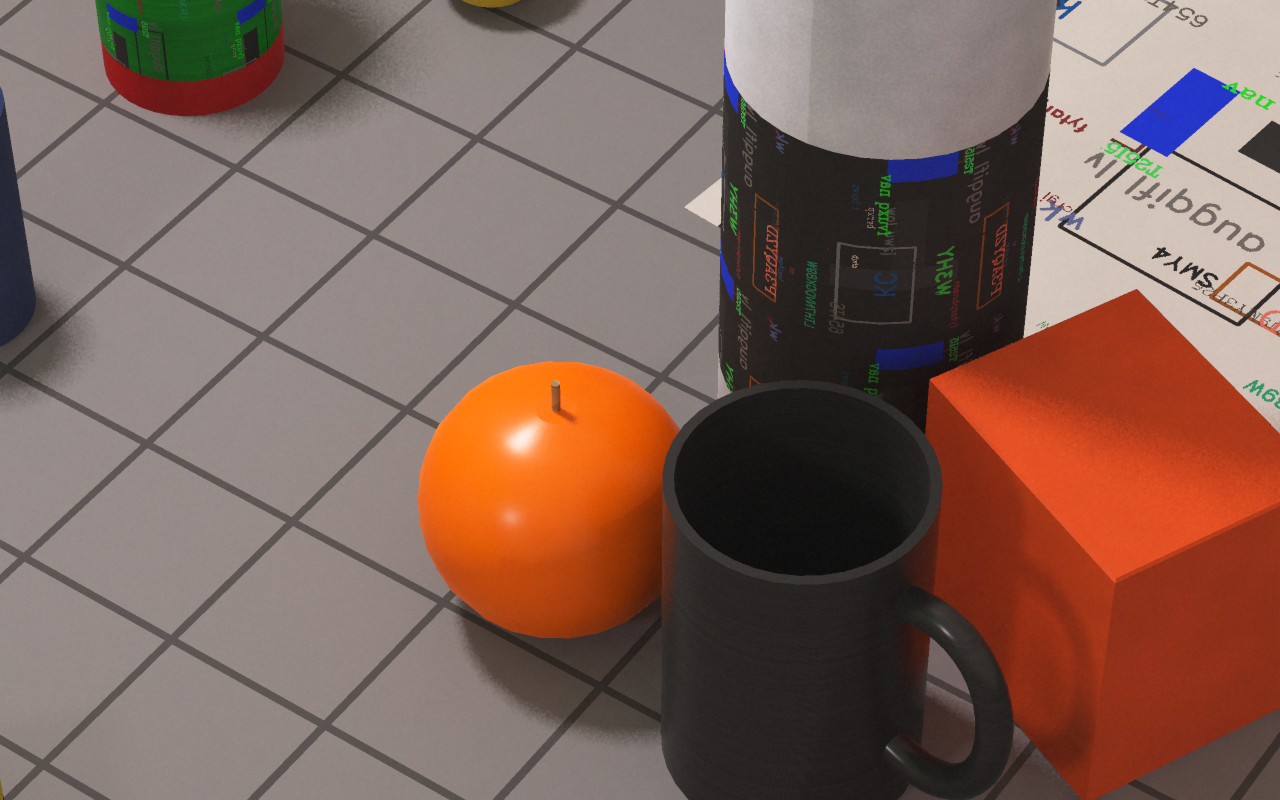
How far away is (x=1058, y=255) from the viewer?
119.2 centimetres

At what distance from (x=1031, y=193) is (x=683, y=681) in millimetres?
165

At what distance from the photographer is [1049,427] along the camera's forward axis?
1.011 meters

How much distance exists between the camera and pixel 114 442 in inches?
44.72

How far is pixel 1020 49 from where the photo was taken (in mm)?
984

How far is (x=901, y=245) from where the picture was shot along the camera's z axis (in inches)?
39.96

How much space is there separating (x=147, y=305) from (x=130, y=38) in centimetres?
9.8

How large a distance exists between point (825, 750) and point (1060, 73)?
33.2cm

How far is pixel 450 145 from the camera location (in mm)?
1229

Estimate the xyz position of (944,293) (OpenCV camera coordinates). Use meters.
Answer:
(0.083, -0.029, 1.032)

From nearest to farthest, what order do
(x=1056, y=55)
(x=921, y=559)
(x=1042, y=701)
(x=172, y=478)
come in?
(x=921, y=559)
(x=1042, y=701)
(x=172, y=478)
(x=1056, y=55)

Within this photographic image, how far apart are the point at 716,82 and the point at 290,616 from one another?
264mm

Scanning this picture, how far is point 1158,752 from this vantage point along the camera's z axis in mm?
1042

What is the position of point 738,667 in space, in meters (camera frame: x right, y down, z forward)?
(0.026, 0.069, 0.985)

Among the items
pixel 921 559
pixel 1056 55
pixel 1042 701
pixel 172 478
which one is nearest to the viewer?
pixel 921 559

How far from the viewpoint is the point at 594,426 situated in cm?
104.1

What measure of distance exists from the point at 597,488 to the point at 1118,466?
0.142m

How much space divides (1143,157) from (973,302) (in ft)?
0.667

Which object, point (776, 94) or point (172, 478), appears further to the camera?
point (172, 478)

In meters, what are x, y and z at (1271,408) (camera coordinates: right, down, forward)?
(0.191, 0.003, 1.145)

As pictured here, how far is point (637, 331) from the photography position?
3.834 feet

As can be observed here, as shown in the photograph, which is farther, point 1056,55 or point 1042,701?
point 1056,55
